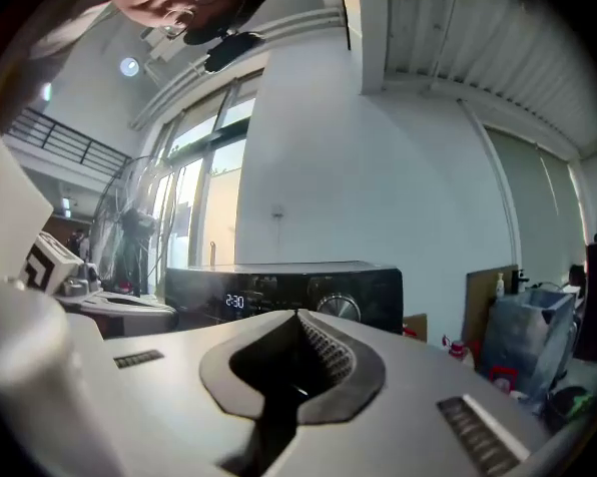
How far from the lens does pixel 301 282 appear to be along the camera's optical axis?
8.90 inches

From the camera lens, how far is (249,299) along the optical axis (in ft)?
0.81

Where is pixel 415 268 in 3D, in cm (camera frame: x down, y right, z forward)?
(19.6, 76.6, 83.7)

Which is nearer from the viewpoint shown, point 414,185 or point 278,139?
point 414,185

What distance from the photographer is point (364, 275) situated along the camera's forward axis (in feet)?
0.68

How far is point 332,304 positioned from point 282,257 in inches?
35.71

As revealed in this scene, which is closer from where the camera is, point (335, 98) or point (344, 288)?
point (344, 288)

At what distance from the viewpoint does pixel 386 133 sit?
3.220ft

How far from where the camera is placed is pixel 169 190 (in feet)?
7.27

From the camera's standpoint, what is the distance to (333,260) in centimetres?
99.8

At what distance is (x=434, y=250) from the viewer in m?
0.81

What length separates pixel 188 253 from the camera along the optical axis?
1826 millimetres

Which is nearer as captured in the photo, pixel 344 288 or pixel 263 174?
pixel 344 288

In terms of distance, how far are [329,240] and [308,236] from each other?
0.492ft

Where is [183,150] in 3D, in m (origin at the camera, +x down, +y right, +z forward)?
(-1.608, -2.119, 2.173)

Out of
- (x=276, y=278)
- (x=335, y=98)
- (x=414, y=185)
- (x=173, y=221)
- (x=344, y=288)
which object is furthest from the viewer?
(x=173, y=221)

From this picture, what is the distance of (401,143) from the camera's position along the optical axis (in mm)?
940

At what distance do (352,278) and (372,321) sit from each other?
0.237 feet

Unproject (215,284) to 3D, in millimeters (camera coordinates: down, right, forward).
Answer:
(91, -164, 274)

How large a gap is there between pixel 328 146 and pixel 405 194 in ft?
2.30

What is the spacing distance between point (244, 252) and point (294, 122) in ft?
4.17

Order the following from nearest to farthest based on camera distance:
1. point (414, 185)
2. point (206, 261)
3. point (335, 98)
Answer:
1. point (414, 185)
2. point (335, 98)
3. point (206, 261)

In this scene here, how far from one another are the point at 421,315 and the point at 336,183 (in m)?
1.09
